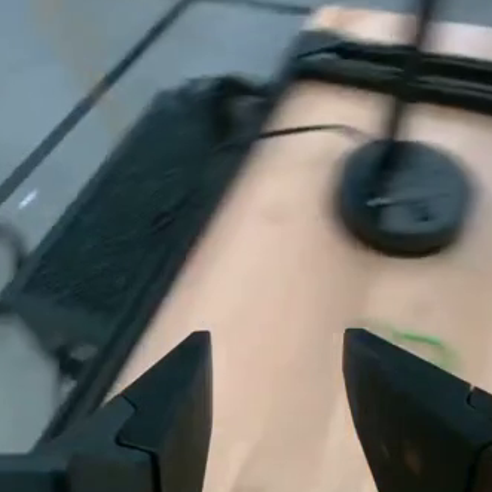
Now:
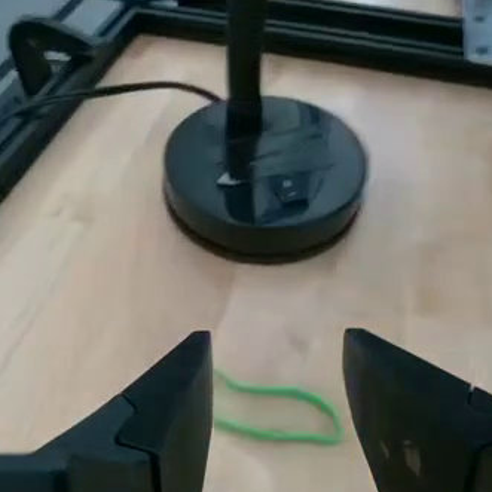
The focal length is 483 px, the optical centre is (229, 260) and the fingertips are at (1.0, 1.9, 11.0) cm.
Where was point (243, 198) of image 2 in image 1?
[386, 213]
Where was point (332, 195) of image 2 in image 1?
[448, 215]
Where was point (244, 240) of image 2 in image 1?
[386, 241]
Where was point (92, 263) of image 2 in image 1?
[287, 251]
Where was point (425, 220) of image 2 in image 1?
out of view
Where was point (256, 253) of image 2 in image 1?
[395, 250]
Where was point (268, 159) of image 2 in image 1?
[404, 188]
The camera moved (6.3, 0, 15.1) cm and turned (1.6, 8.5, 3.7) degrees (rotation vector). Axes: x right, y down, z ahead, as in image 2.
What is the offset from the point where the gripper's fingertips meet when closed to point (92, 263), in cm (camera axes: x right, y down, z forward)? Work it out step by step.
Match in image 1: (287, 251)
Lens distortion: small
Corrected for the turn = (287, 251) rotated by (-1.6, -8.5, -3.7) degrees = (215, 263)
Parallax in x = 215 - 92 = 123 px
Pixels from centre = 215 - 229 = -14 px
Depth = (focal length * move right - pixels from centre * move ahead) / parallax = (483 * 6.3 - (-14) * 15.1) / 123 = (3042.9 - (-211.4)) / 123 = 3254.3 / 123 = 26.5 cm
Right of the camera = (x - centre x) * depth / focal length = (92 - 229) * 26.5 / 483 = -7.5 cm
Down from the camera = (y - centre y) * depth / focal length = (263 - 260) * 26.5 / 483 = 0.2 cm
From the fingertips = (right, down, depth) - fingertips = (-7.5, 0.2, 26.5) - (1.0, 1.9, 11.0) = (-8.5, -1.7, 15.5) cm
If I closed now, would that point be between the fingertips? no
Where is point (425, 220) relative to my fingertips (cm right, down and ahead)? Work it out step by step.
Match in image 1: out of view, so can't triangulate
Depth by eye ~ 29.3 cm
Right of the camera = (x - centre x) * depth / focal length = (425 - 229) * 29.3 / 483 = 11.9 cm
Down from the camera = (y - centre y) * depth / focal length = (220 - 260) * 29.3 / 483 = -2.4 cm
From the fingertips = (right, down, depth) - fingertips = (11.9, -2.4, 29.3) - (1.0, 1.9, 11.0) = (10.9, -4.3, 18.3) cm
If I closed now, would that point be between the fingertips? no
